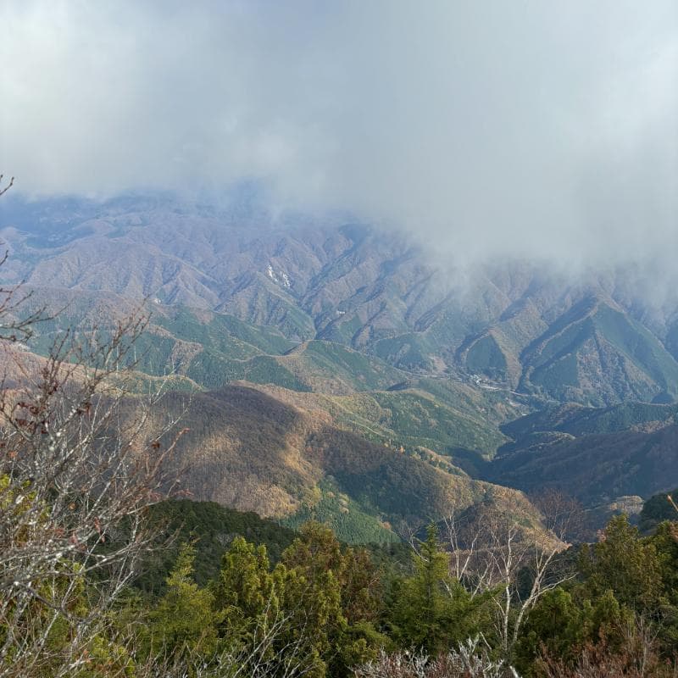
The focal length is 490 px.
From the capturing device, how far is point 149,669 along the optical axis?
1293 centimetres

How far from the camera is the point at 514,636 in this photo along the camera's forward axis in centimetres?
2302

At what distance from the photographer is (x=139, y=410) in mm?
9281

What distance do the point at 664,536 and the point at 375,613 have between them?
27.0 meters

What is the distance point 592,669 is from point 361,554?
3149cm

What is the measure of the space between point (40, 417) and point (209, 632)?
2143 centimetres

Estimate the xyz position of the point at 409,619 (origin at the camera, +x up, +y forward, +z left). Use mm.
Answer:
(-15922, 27531, -4010)

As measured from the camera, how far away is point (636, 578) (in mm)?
36094

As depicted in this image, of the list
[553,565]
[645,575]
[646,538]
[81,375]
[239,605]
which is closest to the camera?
[81,375]

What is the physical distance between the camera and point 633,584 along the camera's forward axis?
36.6 m

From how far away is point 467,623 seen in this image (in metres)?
26.5

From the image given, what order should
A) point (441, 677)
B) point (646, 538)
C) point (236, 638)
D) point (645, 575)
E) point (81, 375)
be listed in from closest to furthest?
point (81, 375)
point (441, 677)
point (236, 638)
point (645, 575)
point (646, 538)

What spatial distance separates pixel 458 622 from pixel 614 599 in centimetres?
829

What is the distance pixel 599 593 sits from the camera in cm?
3666

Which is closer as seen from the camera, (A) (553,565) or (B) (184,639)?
(B) (184,639)

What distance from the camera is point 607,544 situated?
4044 cm

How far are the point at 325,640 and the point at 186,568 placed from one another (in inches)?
365

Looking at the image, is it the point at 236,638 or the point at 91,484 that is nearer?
the point at 91,484

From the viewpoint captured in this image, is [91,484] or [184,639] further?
[184,639]

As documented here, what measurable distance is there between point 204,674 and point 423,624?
45.5 feet

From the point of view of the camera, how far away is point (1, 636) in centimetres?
1098

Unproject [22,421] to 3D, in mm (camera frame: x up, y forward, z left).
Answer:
(-1261, 7414, 4831)

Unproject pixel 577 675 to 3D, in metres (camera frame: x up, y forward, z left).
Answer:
(-7.98, 11.53, -5.66)
